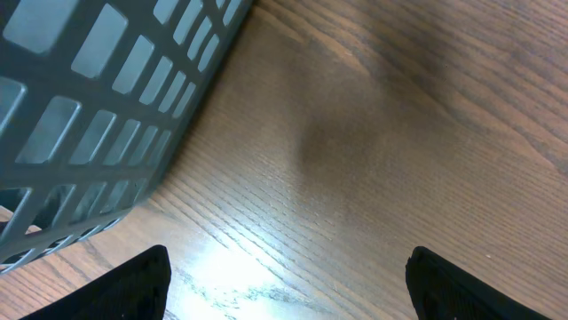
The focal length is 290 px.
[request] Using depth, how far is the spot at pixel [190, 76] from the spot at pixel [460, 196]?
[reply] Around 0.219 m
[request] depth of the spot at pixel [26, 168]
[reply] Around 0.098 m
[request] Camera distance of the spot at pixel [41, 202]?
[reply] Around 0.112 m
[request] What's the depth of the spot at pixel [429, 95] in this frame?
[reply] Around 0.234 m
